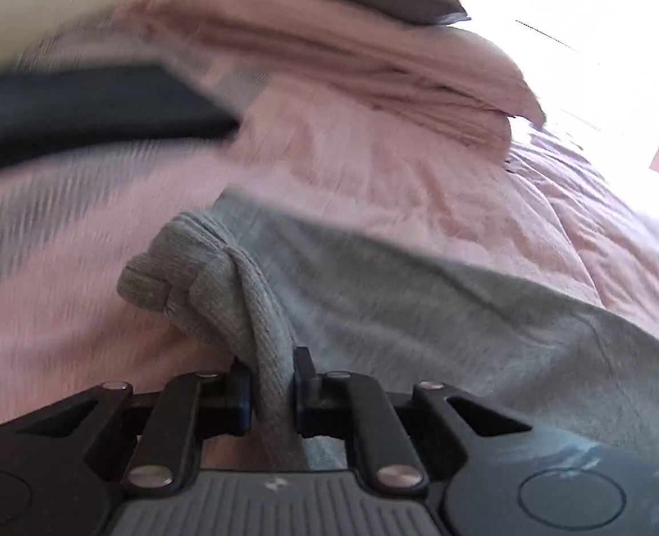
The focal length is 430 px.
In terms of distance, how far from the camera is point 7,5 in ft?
1.30

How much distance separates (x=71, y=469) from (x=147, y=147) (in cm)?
32.4

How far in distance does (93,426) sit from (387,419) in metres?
0.06

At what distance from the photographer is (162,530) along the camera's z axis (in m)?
0.05

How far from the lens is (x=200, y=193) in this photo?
11.67 inches

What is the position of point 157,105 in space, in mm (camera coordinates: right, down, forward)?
(-165, -159, 371)

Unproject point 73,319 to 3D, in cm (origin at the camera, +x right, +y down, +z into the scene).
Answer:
(-12.0, 2.6, 17.6)

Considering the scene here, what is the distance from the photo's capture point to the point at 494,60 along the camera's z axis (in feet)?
2.02

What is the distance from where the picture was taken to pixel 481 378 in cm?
20.4

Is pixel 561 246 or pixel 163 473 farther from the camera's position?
pixel 561 246

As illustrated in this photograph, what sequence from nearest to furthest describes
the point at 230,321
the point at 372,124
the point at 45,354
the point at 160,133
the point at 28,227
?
the point at 230,321, the point at 45,354, the point at 28,227, the point at 160,133, the point at 372,124

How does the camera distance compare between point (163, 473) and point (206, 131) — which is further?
point (206, 131)

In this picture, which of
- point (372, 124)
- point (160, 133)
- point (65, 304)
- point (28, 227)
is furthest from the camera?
point (372, 124)

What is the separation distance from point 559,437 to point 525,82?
692 mm

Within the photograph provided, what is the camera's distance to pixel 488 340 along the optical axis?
0.743 feet

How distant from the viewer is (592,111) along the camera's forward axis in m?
2.25

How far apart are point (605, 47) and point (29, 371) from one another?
118.06 inches

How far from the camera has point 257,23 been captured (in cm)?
62.5

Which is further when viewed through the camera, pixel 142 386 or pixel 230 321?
pixel 142 386

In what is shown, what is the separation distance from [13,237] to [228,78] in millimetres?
420

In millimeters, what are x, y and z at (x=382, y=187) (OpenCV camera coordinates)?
(56, -83, 435)

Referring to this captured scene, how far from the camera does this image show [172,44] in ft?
1.97

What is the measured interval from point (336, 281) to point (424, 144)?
0.39 metres
